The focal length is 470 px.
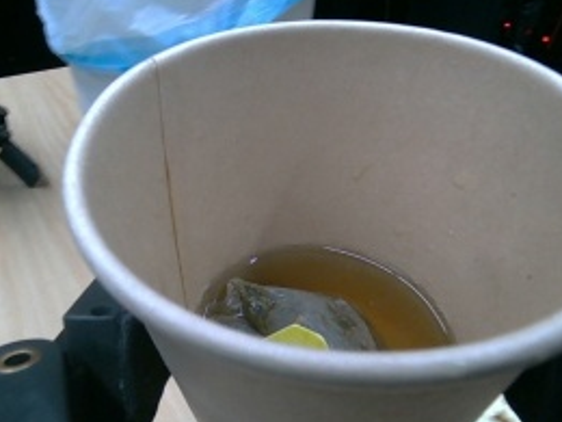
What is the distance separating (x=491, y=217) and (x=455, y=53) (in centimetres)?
3.2

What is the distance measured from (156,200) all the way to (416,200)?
0.06 meters

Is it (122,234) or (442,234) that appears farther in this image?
(442,234)

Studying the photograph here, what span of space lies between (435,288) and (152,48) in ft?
0.77

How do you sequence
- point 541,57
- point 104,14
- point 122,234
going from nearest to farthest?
point 122,234, point 104,14, point 541,57

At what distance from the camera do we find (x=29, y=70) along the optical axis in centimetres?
142.6

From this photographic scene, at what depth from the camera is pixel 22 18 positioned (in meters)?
1.33

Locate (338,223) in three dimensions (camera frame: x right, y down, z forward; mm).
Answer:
(17, 4, 136)

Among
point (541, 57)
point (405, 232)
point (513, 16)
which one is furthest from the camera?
point (541, 57)

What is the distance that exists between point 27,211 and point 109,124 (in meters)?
0.38

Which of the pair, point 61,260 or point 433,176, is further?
point 61,260

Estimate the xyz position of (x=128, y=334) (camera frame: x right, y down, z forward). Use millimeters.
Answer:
(-23, 18, 69)

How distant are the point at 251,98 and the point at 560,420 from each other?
7.9 centimetres

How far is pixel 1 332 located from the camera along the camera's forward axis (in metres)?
0.31

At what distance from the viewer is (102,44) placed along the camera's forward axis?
0.30 m

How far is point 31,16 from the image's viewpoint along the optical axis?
1340 mm

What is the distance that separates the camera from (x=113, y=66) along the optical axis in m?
0.31

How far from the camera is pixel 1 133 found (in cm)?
40.6

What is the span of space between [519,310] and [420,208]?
37mm

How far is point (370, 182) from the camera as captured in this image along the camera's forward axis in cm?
12.0

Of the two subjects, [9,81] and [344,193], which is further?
[9,81]

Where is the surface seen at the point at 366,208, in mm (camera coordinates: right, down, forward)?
(23, -1, 127)

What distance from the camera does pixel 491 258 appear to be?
9.4 cm
